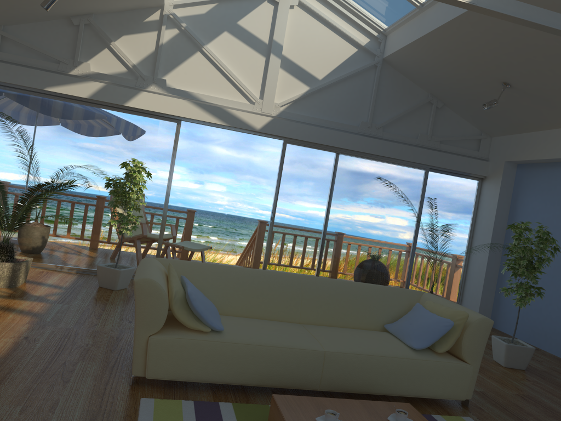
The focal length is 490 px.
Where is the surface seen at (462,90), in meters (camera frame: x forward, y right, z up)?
(5.98, 2.24, 1.48)

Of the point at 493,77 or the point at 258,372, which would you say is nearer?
the point at 258,372

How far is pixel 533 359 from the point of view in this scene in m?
5.06

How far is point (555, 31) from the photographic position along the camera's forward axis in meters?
2.33

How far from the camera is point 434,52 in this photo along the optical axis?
5.54m

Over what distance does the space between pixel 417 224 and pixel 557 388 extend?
2815mm

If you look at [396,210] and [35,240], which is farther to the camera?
[396,210]

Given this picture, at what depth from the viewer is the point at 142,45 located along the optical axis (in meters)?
5.70

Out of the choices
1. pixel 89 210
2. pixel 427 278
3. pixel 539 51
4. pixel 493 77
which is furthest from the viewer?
pixel 427 278

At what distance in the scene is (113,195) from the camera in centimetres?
514

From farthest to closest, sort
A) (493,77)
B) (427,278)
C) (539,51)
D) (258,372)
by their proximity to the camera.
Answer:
1. (427,278)
2. (493,77)
3. (539,51)
4. (258,372)

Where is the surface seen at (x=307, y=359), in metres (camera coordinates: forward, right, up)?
(3.02, 0.17, -0.93)

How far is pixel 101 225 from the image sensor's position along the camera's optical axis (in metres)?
5.73

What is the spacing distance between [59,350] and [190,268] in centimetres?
101

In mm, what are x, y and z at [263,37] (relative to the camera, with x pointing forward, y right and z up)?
(6016, -207, 2147)

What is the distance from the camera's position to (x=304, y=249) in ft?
20.6

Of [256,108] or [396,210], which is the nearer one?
[256,108]

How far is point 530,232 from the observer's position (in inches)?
173

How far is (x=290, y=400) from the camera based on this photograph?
8.19 feet

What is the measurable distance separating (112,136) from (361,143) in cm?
308

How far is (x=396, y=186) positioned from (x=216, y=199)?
684cm

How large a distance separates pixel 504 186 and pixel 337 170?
225cm

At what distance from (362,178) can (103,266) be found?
3356mm
